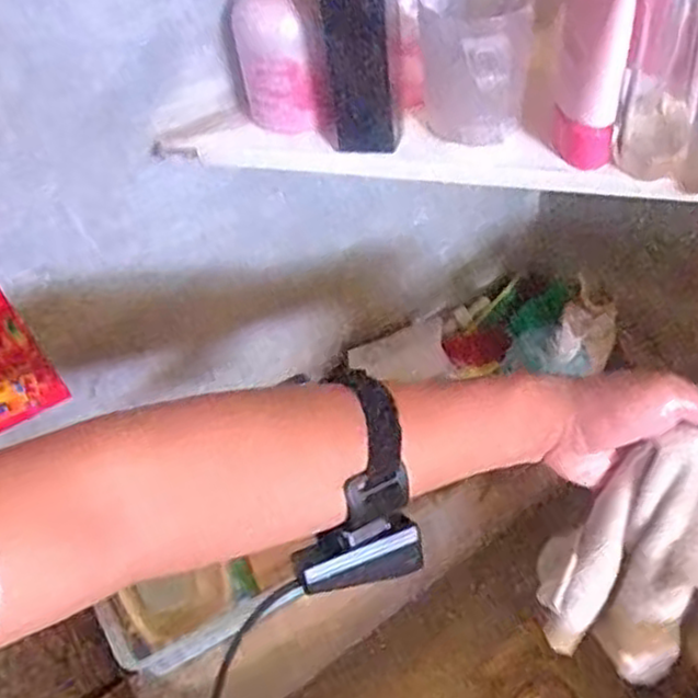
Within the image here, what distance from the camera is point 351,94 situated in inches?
20.04

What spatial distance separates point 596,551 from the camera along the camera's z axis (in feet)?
1.640

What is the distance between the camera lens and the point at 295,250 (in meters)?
0.738

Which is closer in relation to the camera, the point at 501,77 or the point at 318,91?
the point at 501,77

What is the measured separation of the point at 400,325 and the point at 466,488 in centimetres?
18.9

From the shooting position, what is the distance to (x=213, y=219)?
2.149 ft

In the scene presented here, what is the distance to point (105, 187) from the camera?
22.77 inches

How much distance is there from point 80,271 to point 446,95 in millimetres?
294

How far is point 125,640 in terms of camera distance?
715 mm

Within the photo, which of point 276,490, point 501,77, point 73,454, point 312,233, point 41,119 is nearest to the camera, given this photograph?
point 73,454

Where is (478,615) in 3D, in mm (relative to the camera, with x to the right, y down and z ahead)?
(145, 297, 921)

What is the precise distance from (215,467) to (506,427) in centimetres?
16.3

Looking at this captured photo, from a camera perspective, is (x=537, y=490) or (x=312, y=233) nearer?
(x=312, y=233)

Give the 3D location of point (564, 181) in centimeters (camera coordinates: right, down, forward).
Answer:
(13.9, -10.8, 51.4)

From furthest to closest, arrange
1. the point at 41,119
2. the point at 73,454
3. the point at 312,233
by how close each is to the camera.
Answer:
the point at 312,233 > the point at 41,119 > the point at 73,454

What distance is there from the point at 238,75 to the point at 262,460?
0.297 m

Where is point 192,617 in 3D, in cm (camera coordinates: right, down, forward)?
(-13.7, 23.6, 75.1)

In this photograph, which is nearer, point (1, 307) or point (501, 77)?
point (501, 77)

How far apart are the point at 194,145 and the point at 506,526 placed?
58.8 cm

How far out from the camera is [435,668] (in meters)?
0.908

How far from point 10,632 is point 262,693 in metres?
0.561

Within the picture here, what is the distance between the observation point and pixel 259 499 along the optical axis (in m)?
0.404

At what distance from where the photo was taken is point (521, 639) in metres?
0.901
